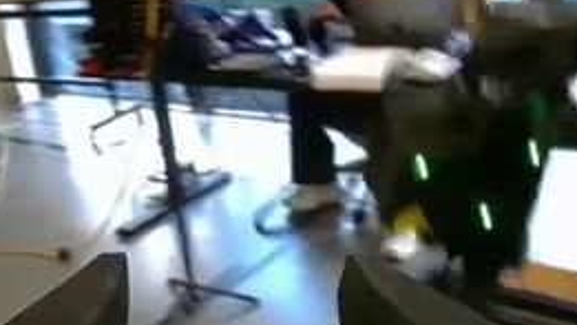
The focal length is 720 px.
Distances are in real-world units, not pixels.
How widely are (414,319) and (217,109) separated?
14.212 feet

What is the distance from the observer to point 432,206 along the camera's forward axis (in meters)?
0.573

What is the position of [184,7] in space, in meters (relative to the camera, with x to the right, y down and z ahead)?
(-0.374, -0.550, 2.518)

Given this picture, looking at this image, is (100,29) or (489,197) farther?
(100,29)

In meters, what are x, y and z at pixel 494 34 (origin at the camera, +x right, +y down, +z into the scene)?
(0.139, -0.089, 0.524)

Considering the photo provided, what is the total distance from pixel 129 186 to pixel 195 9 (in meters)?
1.236

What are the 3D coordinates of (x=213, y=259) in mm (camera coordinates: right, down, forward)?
(-305, 384, 2820)

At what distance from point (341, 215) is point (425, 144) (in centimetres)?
258.5

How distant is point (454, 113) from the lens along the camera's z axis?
1.691ft

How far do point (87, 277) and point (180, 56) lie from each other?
2495 mm

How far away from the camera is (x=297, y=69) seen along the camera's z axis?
236.5cm

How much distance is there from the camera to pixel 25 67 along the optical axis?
15.163ft

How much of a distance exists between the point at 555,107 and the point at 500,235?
10.8cm

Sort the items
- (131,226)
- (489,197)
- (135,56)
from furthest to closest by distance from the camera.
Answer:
1. (131,226)
2. (135,56)
3. (489,197)

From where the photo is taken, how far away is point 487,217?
0.558 meters

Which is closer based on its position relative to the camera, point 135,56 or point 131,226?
point 135,56

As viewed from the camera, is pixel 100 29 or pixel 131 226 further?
pixel 131 226

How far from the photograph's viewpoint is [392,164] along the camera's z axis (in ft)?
1.729

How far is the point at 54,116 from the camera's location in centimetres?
464.9

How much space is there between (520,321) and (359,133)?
6.363ft

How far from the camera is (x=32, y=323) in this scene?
77 mm

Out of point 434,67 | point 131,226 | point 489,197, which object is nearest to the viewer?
point 489,197

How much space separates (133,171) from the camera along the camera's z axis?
3.700m
